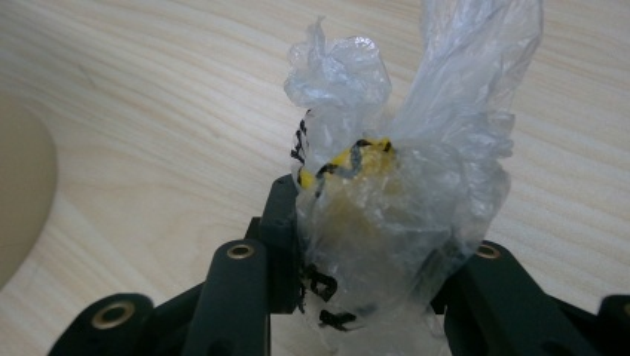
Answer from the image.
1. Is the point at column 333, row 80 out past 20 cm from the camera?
nope
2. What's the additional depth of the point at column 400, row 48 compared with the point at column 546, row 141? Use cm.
Around 2.7 cm, I think.
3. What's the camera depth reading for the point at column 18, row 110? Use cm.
Roughly 16.5 cm.
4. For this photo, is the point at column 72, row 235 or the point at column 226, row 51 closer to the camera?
The point at column 72, row 235, I think.
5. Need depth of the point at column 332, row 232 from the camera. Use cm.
The camera is 6.9 cm from the point at column 332, row 232.
